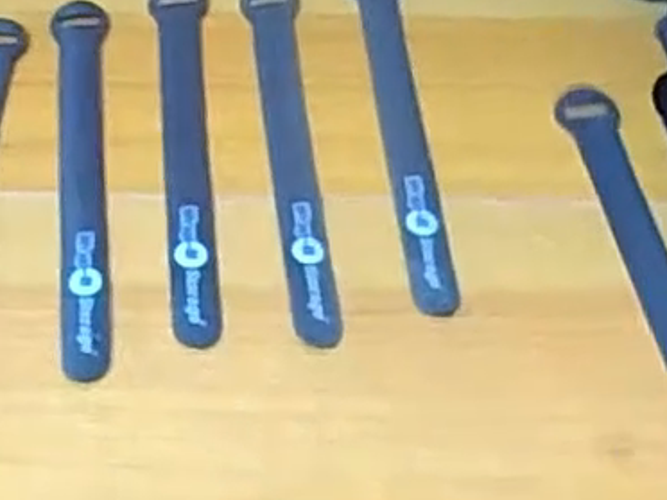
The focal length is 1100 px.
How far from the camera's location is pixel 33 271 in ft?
1.42

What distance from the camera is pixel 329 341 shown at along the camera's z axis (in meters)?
0.43

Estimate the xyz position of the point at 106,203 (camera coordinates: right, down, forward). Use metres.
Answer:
(-0.095, -0.020, 0.457)

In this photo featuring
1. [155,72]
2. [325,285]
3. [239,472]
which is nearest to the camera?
[239,472]

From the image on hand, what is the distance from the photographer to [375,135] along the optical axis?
489 millimetres

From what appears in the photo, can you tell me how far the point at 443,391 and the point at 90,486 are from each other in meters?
0.14

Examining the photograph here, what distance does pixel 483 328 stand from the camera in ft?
1.45

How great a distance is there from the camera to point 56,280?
432 mm

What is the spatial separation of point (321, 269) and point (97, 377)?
10.0cm

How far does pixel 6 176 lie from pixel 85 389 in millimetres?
109

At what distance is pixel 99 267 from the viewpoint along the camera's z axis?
0.44 m

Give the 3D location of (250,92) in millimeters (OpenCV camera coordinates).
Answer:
(-38, -71, 497)

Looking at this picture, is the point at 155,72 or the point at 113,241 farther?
the point at 155,72

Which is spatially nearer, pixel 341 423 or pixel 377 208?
pixel 341 423

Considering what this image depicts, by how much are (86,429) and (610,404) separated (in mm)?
196

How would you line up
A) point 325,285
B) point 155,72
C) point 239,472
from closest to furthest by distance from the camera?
1. point 239,472
2. point 325,285
3. point 155,72

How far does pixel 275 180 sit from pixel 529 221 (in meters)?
0.11

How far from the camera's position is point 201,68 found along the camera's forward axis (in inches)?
19.78

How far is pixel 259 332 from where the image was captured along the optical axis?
0.43 meters

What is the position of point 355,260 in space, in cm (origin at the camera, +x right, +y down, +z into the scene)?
(0.9, 0.4, 45.1)

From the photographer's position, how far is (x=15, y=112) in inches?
18.95

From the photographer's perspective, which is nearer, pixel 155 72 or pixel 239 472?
pixel 239 472

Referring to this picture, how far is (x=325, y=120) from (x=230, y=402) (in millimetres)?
143
